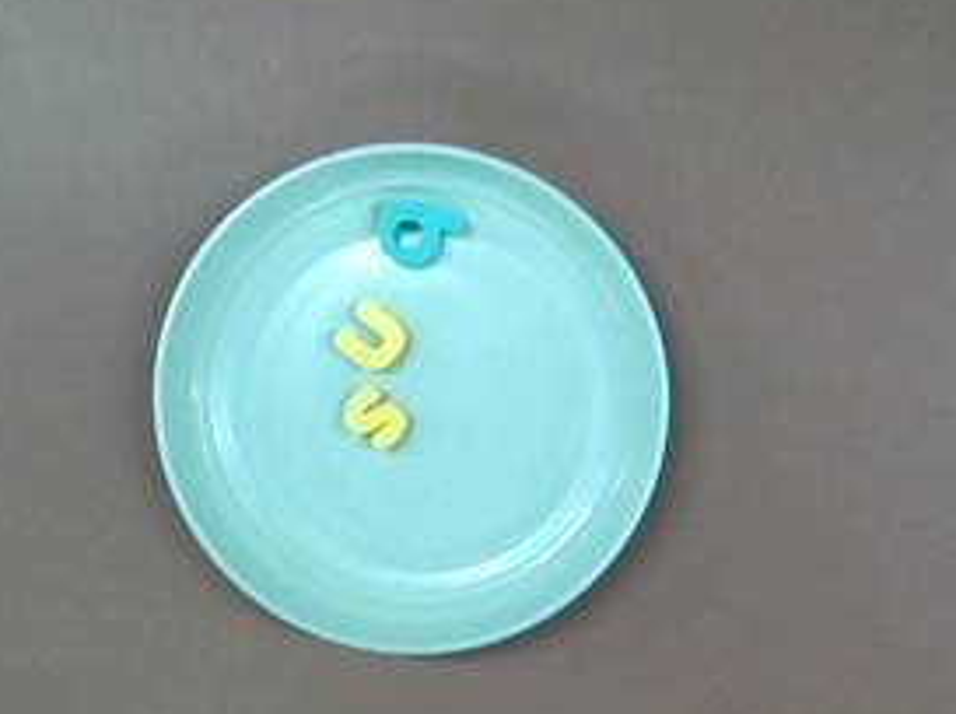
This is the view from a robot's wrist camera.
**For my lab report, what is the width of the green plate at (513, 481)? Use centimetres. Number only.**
19.9

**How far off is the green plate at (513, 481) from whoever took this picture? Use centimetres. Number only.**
55.0

